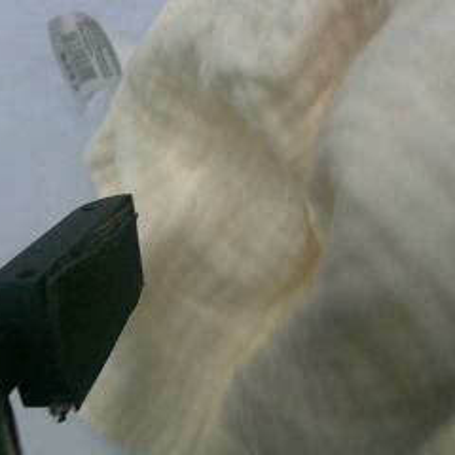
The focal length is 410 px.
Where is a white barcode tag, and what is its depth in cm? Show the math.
Pixel: (82, 52)
Edge pixels: (60, 64), (112, 43)
Size in the image = √((112 − 60)² + (64 − 43)²) = 56 px
True size ≈ 2.4 cm
Distance = focal length × true size / size in the image = 410 × 2.4 / 56 = 17.6 cm
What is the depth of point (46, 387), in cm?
7.3
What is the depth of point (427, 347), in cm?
8.5
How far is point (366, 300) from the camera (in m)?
0.090
